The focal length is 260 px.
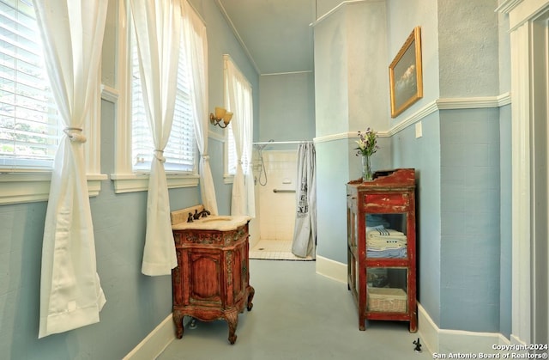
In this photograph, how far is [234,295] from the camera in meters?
1.90

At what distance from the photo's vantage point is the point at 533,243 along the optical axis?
1.33 m

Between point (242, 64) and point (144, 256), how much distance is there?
3.21 metres

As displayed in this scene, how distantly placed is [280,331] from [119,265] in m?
1.27

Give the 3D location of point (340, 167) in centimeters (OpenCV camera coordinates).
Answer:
(75, -14, 301)

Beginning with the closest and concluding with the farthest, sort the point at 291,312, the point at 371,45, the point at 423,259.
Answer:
1. the point at 423,259
2. the point at 291,312
3. the point at 371,45

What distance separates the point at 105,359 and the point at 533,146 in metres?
2.46

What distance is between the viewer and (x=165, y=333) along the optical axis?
184 centimetres

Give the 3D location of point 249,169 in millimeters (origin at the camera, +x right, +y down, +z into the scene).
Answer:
(-392, -159, 4059)

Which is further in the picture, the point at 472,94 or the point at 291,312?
the point at 291,312

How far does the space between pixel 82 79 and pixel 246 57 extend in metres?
3.40

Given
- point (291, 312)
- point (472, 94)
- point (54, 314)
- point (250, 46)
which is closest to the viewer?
point (54, 314)

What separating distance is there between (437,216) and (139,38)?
2.20 meters

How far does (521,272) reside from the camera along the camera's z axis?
1392 mm

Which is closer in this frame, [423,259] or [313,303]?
[423,259]

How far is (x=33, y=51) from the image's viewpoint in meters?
1.10

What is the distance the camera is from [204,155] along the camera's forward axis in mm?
2422

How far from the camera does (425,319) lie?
6.12 feet

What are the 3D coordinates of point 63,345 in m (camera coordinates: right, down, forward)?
(-0.93, 0.73, 1.15)

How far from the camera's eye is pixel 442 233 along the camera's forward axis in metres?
1.68

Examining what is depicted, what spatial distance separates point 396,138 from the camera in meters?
2.60

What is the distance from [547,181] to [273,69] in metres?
4.17

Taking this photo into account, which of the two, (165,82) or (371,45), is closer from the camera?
(165,82)
